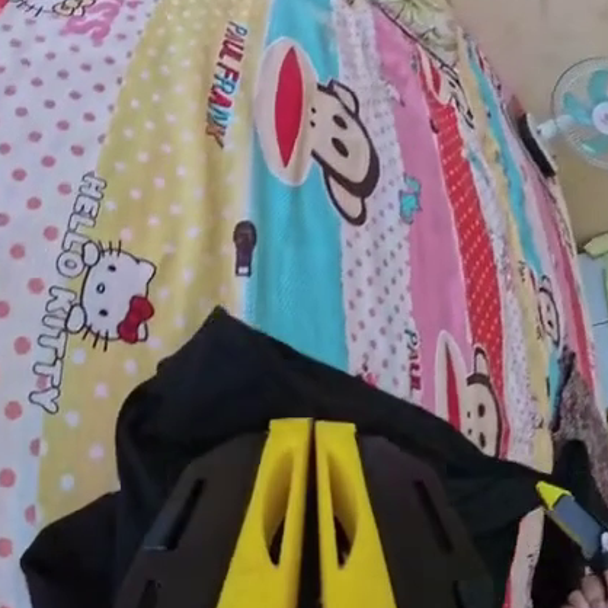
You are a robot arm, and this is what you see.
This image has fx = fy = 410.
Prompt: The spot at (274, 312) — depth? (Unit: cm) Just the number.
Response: 33.7

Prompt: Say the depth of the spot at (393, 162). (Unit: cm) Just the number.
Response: 58.2

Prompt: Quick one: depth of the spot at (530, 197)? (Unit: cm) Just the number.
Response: 114.4

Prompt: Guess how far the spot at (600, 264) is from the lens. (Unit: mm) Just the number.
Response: 2152

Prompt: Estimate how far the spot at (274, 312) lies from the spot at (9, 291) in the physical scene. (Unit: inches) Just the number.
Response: 7.7

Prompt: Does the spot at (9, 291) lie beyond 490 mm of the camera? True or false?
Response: False

